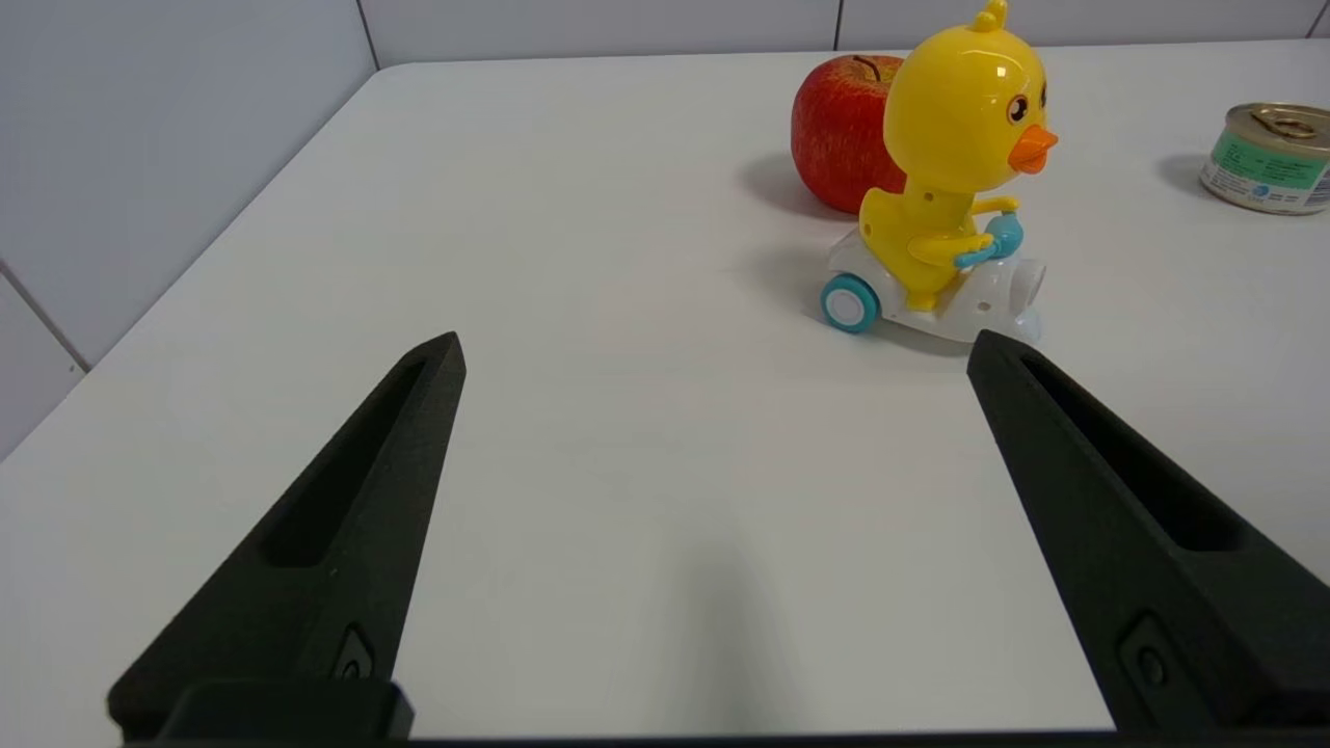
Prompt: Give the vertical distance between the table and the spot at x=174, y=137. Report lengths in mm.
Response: 53 mm

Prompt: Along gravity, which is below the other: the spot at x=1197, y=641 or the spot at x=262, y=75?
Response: the spot at x=262, y=75

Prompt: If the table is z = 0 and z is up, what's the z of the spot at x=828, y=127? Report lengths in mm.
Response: 51 mm

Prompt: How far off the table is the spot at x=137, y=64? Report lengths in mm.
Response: 88 mm

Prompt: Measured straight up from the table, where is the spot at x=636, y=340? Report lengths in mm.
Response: 0 mm

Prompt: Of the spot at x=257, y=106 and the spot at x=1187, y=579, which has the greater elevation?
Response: the spot at x=1187, y=579

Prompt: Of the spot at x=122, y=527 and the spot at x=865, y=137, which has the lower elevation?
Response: the spot at x=122, y=527

